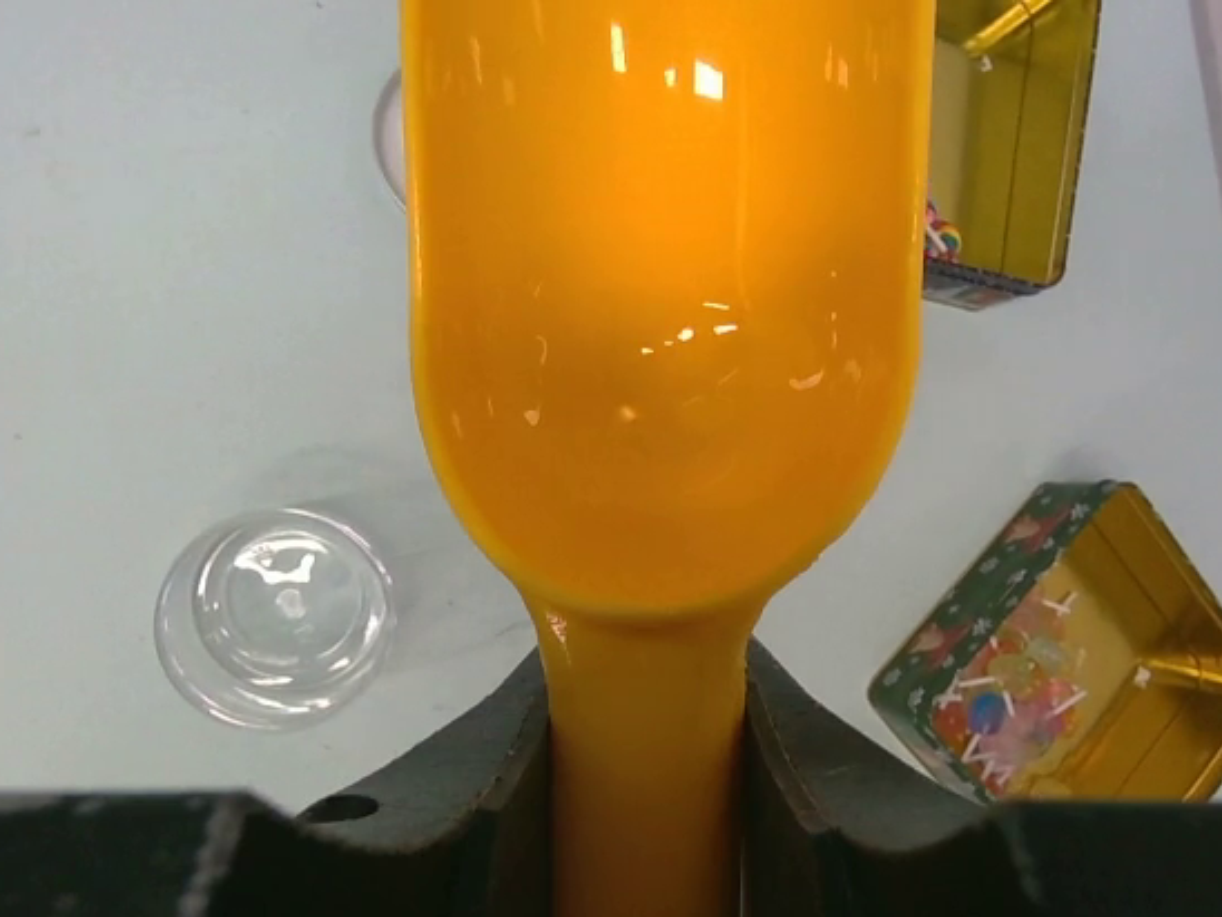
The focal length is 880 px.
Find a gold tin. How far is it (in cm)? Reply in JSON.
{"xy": [1080, 668], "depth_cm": 49.1}
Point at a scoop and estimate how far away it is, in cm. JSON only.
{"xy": [670, 195], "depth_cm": 9.4}
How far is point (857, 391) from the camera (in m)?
0.10
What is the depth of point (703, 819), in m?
0.10
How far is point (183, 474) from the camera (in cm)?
36.0
